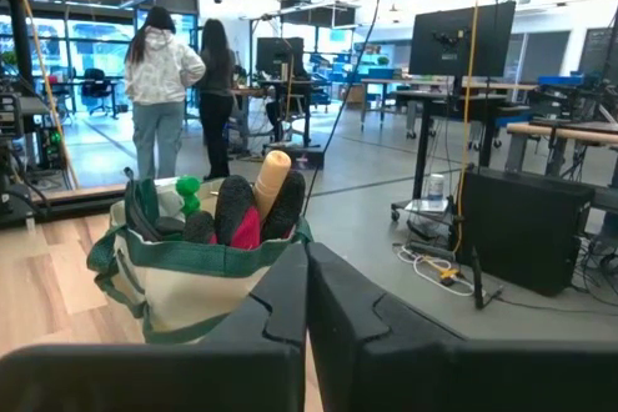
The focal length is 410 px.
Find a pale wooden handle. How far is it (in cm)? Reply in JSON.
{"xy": [272, 182], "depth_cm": 26.9}
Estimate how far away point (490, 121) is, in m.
2.546
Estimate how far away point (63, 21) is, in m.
5.504
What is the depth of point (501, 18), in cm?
229.4
